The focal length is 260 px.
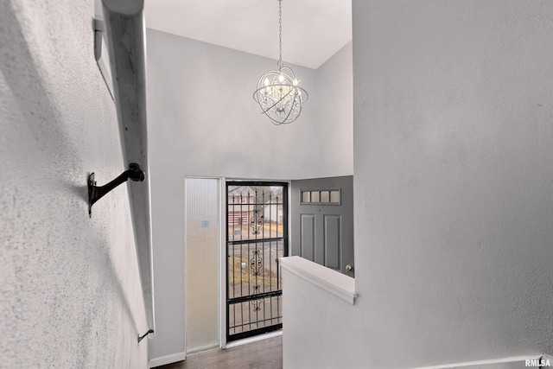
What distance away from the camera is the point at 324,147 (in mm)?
3484

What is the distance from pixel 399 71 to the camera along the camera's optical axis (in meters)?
1.11

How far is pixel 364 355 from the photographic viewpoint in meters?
1.28

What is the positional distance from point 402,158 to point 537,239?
0.50 metres

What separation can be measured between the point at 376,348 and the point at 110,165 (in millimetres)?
1307

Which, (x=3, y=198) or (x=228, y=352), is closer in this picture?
(x=3, y=198)

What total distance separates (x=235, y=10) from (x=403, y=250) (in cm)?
261

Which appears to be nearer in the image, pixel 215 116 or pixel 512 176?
pixel 512 176

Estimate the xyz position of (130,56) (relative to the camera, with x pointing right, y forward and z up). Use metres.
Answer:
(-0.19, 0.34, 0.17)

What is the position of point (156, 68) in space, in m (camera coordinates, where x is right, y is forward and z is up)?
(-1.27, 2.79, 1.23)

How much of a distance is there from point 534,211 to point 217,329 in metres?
3.20

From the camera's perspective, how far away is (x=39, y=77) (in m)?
0.27

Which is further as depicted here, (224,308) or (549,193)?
(224,308)

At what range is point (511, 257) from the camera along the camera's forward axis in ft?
2.41

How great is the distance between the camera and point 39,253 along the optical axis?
265 mm

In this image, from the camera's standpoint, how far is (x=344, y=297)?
1.39 meters

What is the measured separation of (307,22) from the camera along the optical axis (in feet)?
8.96

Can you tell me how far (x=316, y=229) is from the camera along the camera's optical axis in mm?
3203

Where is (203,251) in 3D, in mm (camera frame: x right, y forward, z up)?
(-845, 3047, -770)

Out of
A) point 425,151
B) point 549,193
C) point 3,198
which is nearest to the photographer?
point 3,198

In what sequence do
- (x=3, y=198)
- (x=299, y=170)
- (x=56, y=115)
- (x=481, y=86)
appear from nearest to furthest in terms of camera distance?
1. (x=3, y=198)
2. (x=56, y=115)
3. (x=481, y=86)
4. (x=299, y=170)

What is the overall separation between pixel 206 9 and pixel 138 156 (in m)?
2.65

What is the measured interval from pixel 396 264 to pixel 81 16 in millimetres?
1235
